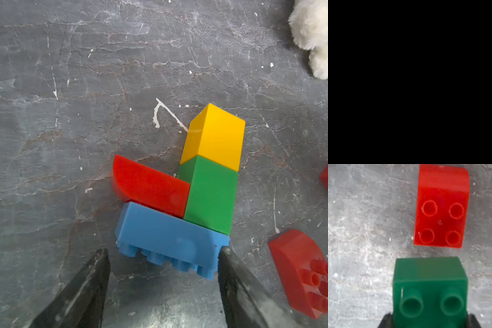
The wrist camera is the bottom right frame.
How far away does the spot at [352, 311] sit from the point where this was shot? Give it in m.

0.170 m.

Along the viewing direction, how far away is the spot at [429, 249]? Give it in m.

0.150 m.

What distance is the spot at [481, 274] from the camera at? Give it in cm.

15.6 cm.

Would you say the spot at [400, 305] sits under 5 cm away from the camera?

No.

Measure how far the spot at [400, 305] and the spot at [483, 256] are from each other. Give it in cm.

9.0 cm.

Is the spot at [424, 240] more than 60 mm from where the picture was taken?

Yes.

